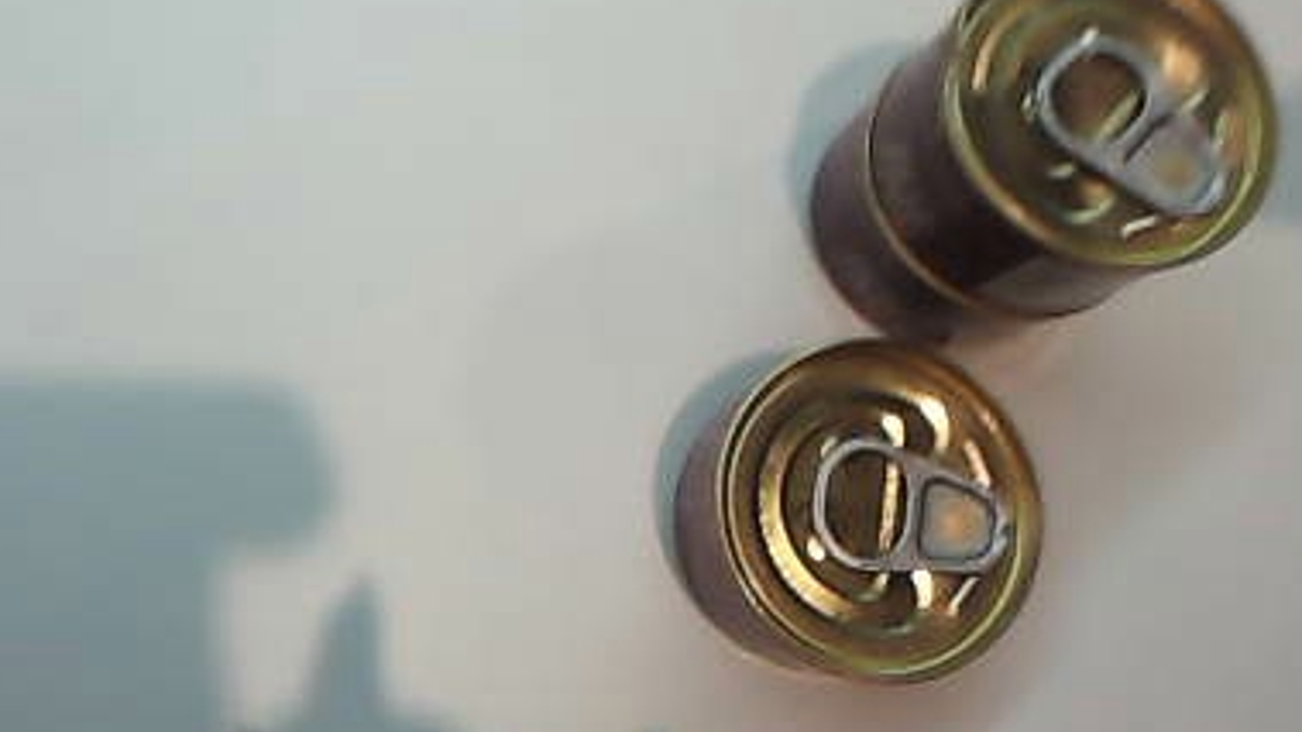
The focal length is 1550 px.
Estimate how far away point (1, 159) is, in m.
0.281
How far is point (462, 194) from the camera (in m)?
0.294
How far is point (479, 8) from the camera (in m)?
0.307
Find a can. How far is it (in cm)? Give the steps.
Location: (857, 530)
Edge pixels: (857, 341), (857, 678)
Span in the image = 678 - 341 = 337 px
True span ~ 5.4 cm
Depth = focal length * true span / span in the image = 1550 * 5.4 / 337 = 24.8 cm
